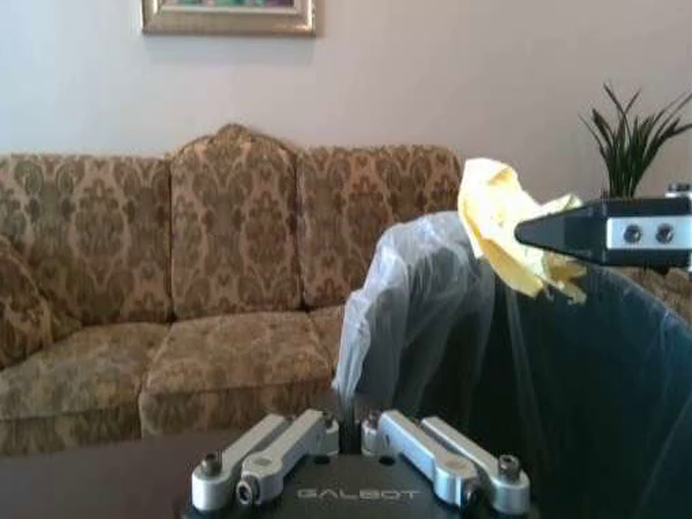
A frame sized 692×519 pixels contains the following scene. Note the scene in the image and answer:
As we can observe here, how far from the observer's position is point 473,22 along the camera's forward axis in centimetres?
224.5

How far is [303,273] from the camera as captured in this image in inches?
72.50

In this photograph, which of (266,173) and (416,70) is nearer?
(266,173)

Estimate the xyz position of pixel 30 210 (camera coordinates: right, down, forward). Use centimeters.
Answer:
(-121.0, -14.1, 160.7)

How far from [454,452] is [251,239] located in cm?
170.0

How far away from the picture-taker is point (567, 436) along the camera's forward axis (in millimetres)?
285

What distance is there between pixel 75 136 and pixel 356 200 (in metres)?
1.266

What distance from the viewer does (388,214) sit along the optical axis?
6.107ft

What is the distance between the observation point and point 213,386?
1.211 meters

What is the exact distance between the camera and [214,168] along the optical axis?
1.789 meters

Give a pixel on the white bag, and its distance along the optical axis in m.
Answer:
[412,296], 0.266 m

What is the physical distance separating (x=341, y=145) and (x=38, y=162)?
1.286 metres

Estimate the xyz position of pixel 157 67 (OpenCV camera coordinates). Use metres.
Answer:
(-0.858, -0.652, 1.938)

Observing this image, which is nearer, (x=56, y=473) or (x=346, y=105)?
(x=56, y=473)

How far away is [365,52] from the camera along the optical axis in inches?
84.37

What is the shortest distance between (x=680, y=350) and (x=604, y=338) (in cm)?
3.6

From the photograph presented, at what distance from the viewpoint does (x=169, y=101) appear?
1964mm

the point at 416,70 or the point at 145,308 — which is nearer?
the point at 145,308
